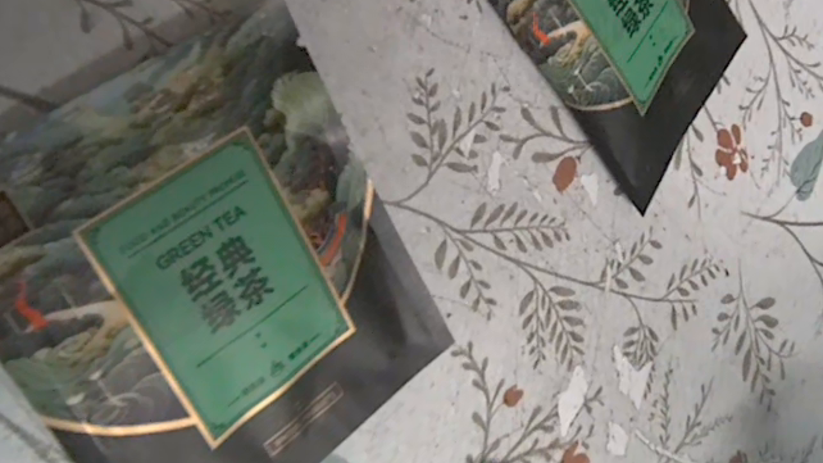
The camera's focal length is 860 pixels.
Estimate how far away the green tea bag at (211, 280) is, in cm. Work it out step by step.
Physical size ≈ 9.2 cm
Opposite edges: (67, 82), (334, 448)
Apparent size = √((334 − 67)² + (448 − 82)²) = 453 px
Distance from the camera = focal length × physical size ÷ apparent size = 860 × 9.2 ÷ 453 = 17.5 cm
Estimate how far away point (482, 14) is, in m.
0.229
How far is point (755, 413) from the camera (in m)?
0.310
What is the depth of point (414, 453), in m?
0.215
